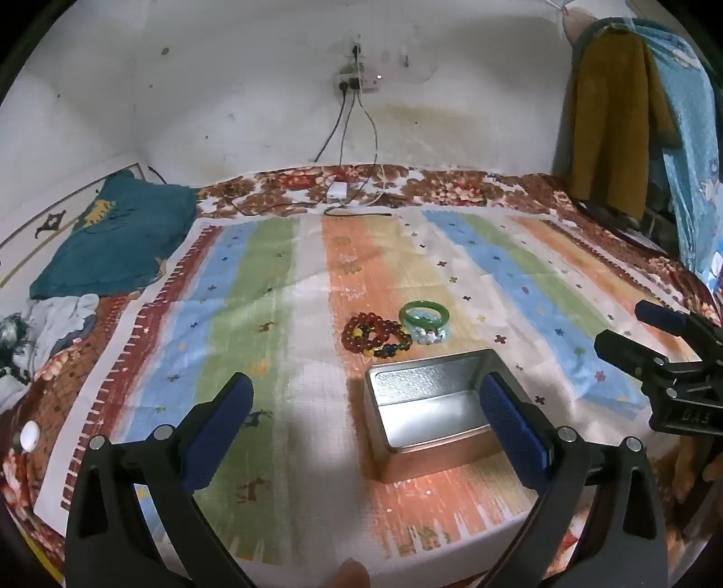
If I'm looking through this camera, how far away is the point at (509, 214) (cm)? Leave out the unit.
91.4
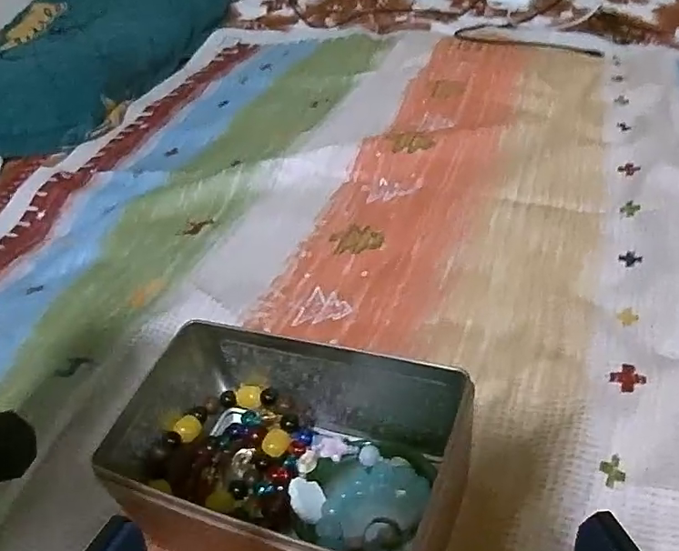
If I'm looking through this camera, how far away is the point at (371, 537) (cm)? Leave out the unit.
23.1
